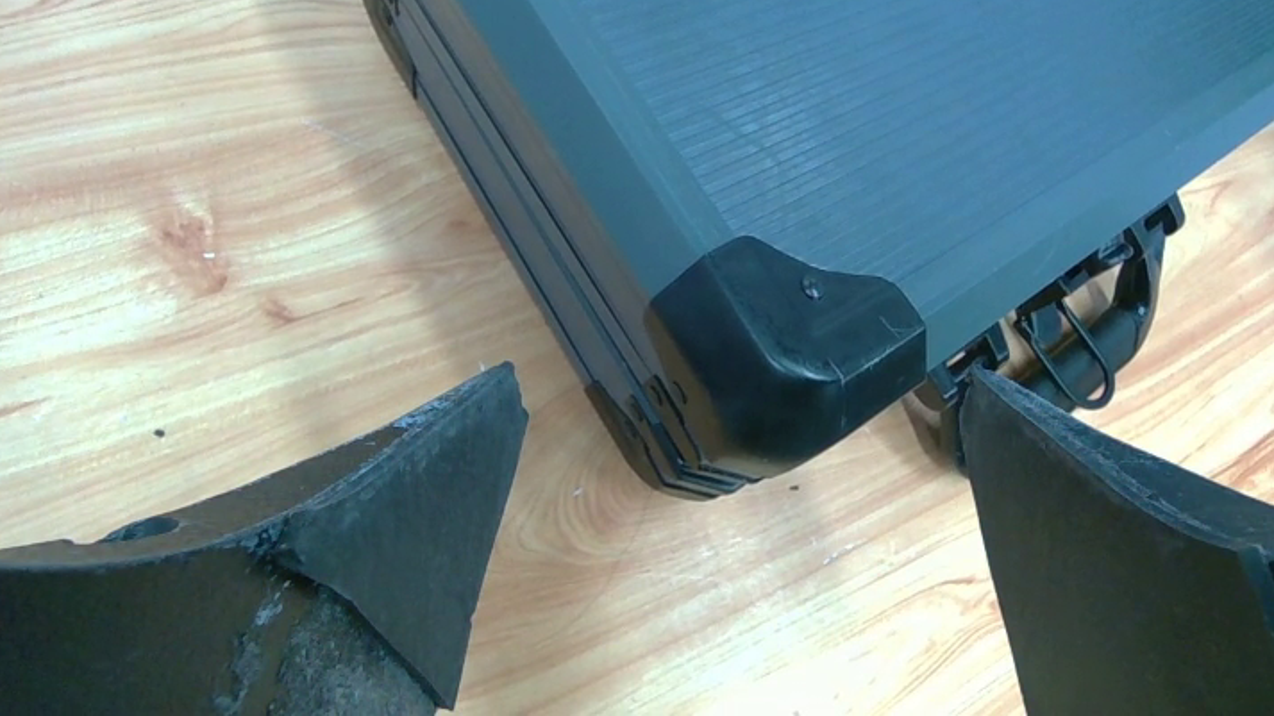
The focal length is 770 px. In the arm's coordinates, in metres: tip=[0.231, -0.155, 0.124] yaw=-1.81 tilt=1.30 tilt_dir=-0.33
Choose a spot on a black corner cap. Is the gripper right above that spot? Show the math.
Black corner cap: pixel (788, 340)
Spot straight below the gripper: (706, 412)
Error right in the image ~ 0.012 m
Error up in the image ~ 0.013 m
Image right, in the arm's axes = (cos(yaw), sin(yaw)) = (cos(-1.81), sin(-1.81)) = (-0.237, -0.972)
Image up, in the arm's axes = (-sin(yaw), cos(yaw)) = (0.972, -0.237)
Move = error right * image right + error up * image up = 0.012 * (-0.237, -0.972) + 0.013 * (0.972, -0.237) = (0.010, -0.015) m
Goal = tip + move = (0.231, -0.155) + (0.010, -0.015) = (0.241, -0.170) m
Length of the move = sqrt(0.010**2 + (-0.015)**2) = 0.018 m
Lined up (within 0.02 m)? 0.018 < 0.02, so yes
